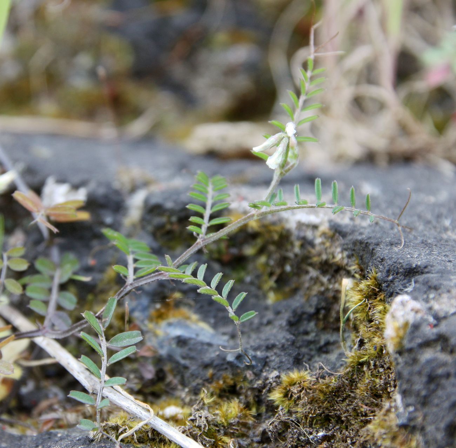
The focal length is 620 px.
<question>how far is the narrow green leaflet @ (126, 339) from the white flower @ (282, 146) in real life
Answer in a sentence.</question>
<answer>Taking depth into account, the white flower @ (282, 146) and the narrow green leaflet @ (126, 339) are 0.069 metres apart.</answer>
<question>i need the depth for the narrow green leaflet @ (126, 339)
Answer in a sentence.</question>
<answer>The narrow green leaflet @ (126, 339) is at a depth of 0.176 metres.</answer>
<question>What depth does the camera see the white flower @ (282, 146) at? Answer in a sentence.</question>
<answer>Measured from the camera, the white flower @ (282, 146) is 0.173 metres away.</answer>
